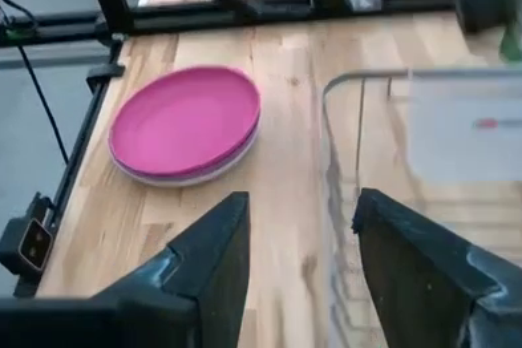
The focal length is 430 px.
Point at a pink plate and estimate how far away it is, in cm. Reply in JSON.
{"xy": [186, 121], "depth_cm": 57.8}
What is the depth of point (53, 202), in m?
0.517
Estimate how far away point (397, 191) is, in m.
0.487
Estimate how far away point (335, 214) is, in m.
0.473
